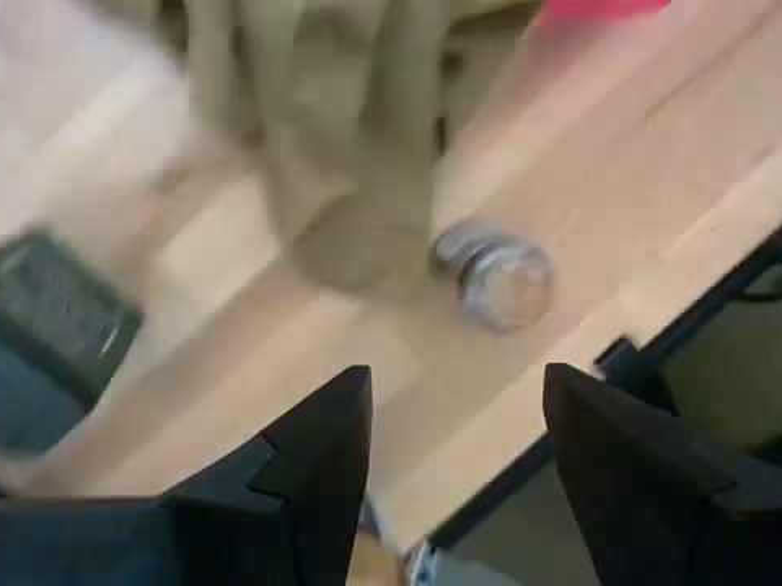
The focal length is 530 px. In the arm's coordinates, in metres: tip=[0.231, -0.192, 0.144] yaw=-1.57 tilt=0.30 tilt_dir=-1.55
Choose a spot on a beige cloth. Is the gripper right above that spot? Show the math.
Beige cloth: at (326, 75)
Spot straight below the gripper: (343, 253)
Error right in the picture ≈ -0.009 m
Error up in the picture ≈ 0.064 m
Picture right, in the arm's axes = (cos(yaw), sin(yaw)) = (cos(-1.57), sin(-1.57)) = (0.001, -1.000)
Picture up, in the arm's axes = (-sin(yaw), cos(yaw)) = (1.000, 0.001)
Move = error right × picture right + error up × picture up = -0.009 × (0.001, -1.000) + 0.064 × (1.000, 0.001) = (0.064, 0.009) m
Goal = tip + move = (0.231, -0.192) + (0.064, 0.009) = (0.295, -0.183) m
Length of the move = √(0.064² + 0.009²) = 0.065 m
Lined up (within 0.02 m)? 0.065 ≥ 0.02, so no
